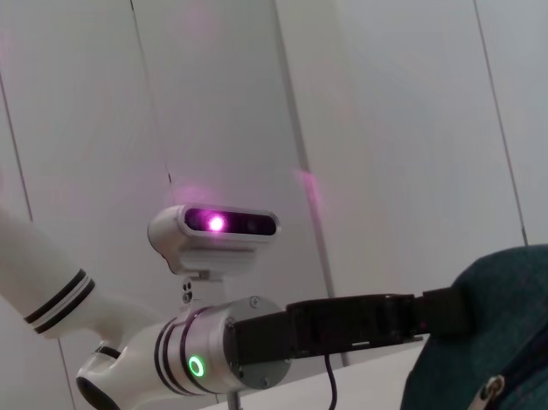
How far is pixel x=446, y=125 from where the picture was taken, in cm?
Roughly 77.7 cm.
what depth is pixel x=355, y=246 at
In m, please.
Roughly 1.227 m.
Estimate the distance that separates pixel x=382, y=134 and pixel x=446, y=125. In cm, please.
Roughly 19.6 cm.
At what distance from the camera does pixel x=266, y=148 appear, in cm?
Roughly 144.7 cm.
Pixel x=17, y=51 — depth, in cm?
Roughly 137.9 cm.
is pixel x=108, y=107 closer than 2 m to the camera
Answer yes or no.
Yes.
